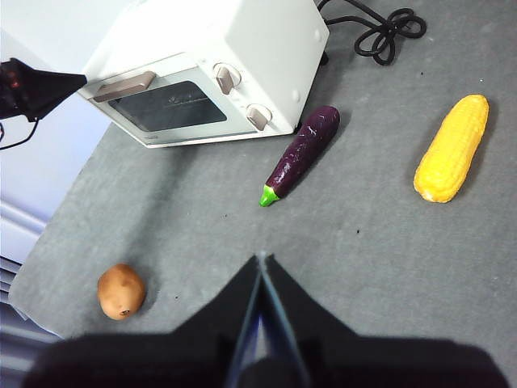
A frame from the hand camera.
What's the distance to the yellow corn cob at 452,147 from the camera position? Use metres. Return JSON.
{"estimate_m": 0.366}
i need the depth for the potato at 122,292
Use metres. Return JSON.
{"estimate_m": 0.516}
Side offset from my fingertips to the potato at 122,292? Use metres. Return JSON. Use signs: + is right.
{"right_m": -0.201}
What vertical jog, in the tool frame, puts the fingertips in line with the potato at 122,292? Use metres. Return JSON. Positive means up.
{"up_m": -0.245}
